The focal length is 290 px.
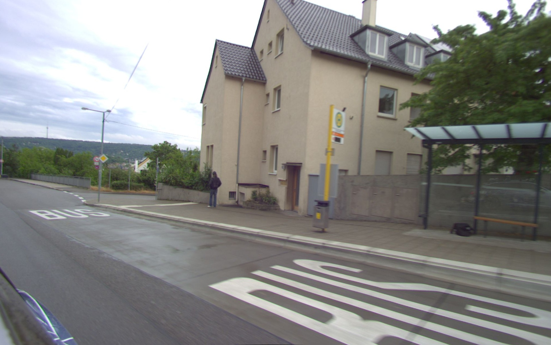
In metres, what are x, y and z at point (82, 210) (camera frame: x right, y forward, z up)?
(-9.61, 14.58, -1.94)

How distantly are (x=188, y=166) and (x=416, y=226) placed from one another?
47.8 feet

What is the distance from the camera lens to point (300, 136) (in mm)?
12416

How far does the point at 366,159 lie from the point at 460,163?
4841 millimetres

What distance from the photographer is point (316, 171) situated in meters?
12.2

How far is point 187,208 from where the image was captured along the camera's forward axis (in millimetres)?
14546

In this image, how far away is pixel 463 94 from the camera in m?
8.80

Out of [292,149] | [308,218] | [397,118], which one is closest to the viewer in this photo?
[308,218]

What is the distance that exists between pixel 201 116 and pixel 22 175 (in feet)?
192

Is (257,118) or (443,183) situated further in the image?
(257,118)

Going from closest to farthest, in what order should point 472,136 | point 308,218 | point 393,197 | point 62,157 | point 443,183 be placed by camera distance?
point 472,136, point 443,183, point 393,197, point 308,218, point 62,157

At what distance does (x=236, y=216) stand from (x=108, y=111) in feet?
82.0

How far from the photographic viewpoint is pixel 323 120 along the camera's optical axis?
12277 millimetres

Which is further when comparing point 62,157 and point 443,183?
point 62,157

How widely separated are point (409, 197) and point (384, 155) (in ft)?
16.5

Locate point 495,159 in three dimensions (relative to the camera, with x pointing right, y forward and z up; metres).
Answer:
(10.16, 12.95, 0.51)

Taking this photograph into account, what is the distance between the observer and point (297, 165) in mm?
12205

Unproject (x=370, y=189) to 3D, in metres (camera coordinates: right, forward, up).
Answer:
(3.51, 10.15, -0.61)

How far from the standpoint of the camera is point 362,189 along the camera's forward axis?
407 inches

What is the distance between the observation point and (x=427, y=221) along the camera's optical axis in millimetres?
8539

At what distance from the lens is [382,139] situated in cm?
1370

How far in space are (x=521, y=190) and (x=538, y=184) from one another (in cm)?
37
